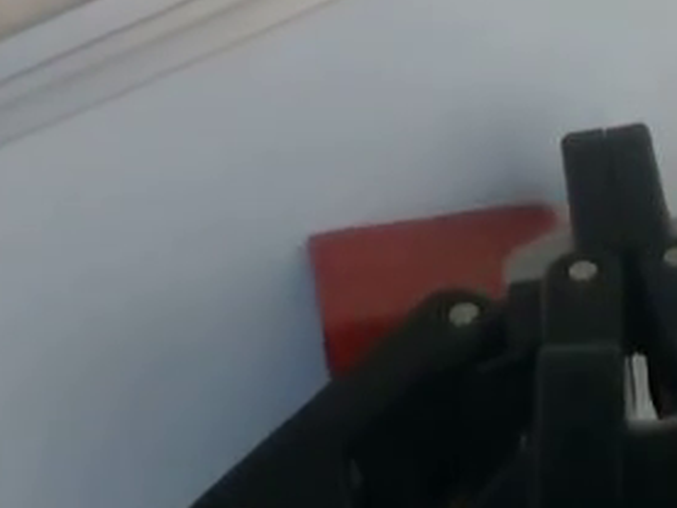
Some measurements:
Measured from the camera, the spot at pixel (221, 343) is 11.7in away.
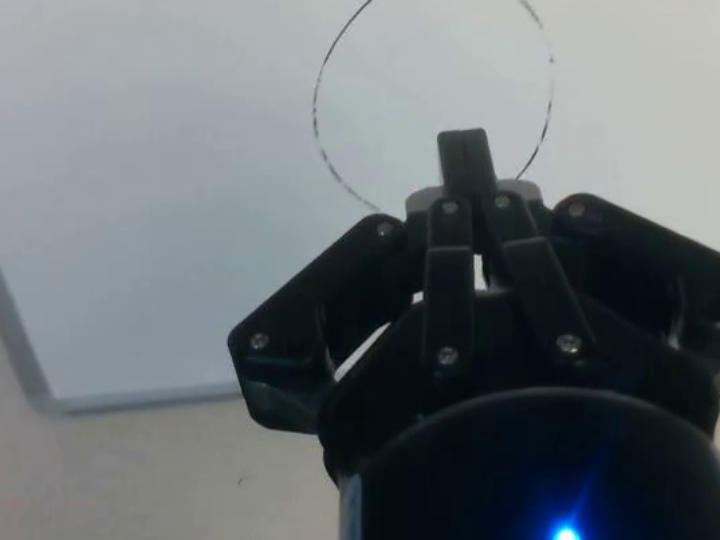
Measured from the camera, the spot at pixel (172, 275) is 20.6in away.
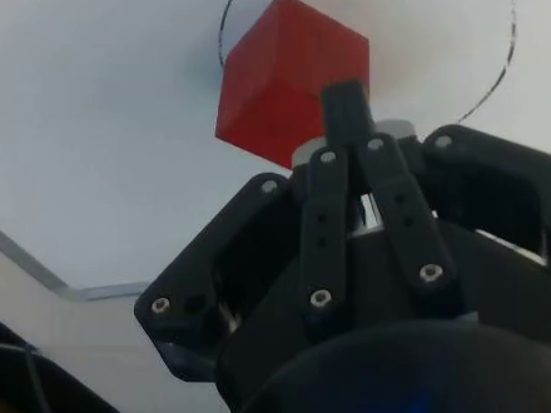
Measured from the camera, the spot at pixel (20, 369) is 37.1in away.
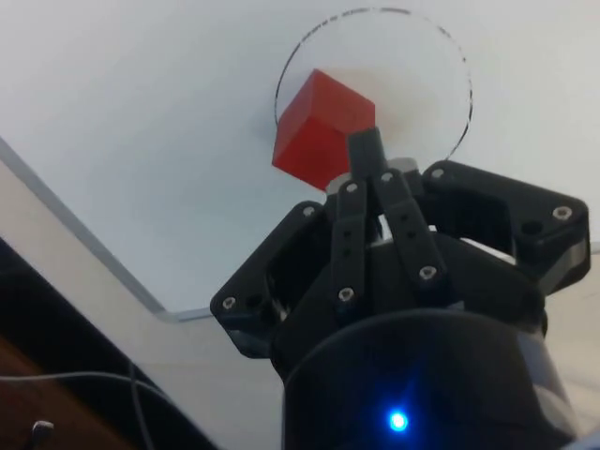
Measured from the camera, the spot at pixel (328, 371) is 4.6in away.
